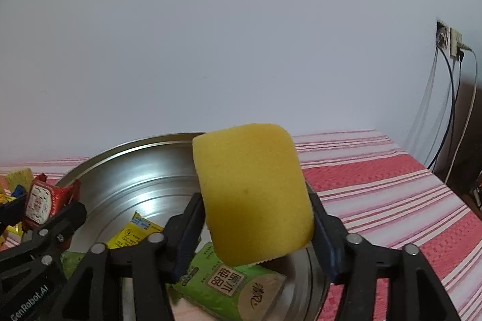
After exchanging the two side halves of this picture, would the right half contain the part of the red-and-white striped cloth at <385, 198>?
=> no
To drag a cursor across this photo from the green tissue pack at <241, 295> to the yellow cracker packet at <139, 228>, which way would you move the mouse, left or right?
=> left
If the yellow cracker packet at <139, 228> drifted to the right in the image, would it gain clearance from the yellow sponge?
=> no
